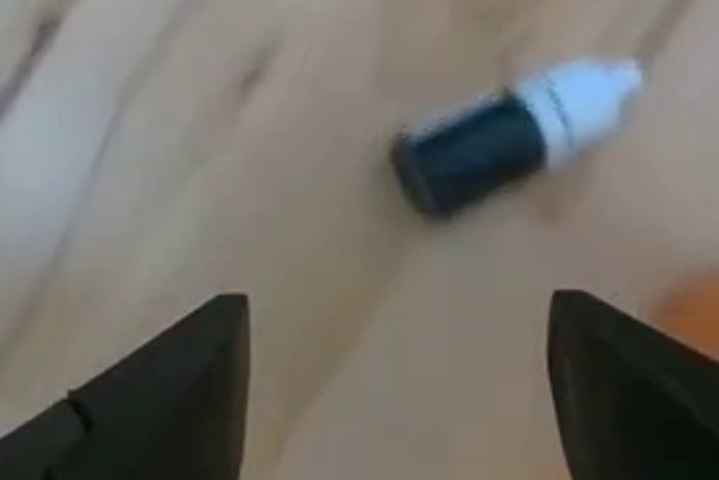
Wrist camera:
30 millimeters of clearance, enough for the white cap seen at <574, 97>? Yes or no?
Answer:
Yes.
